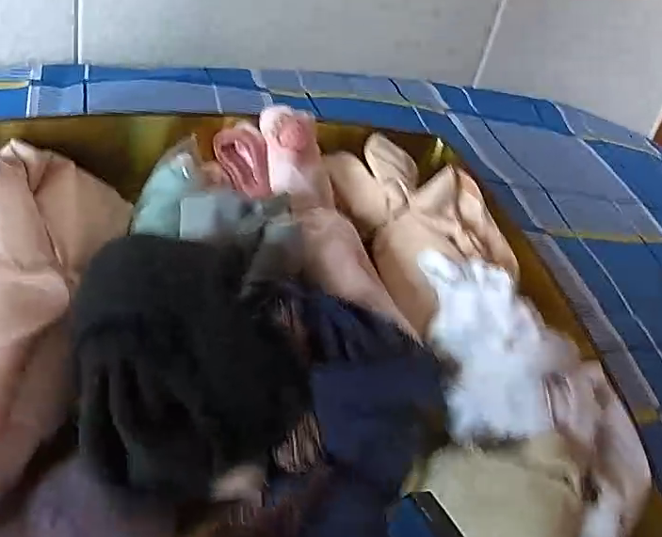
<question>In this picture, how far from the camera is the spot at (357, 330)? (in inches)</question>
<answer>8.3</answer>
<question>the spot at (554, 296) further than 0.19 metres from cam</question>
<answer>yep</answer>
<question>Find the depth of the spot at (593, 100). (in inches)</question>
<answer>26.7</answer>
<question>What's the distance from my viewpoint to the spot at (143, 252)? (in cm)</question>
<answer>19.1</answer>
